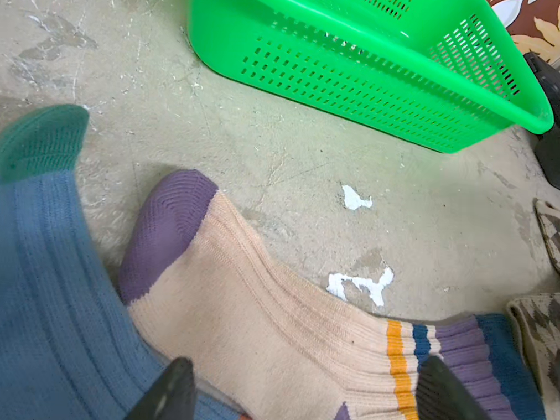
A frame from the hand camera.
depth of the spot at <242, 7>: 0.214 metres
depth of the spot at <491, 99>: 0.266 metres
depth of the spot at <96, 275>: 0.175 metres
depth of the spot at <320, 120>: 0.315 metres
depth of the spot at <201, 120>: 0.253 metres
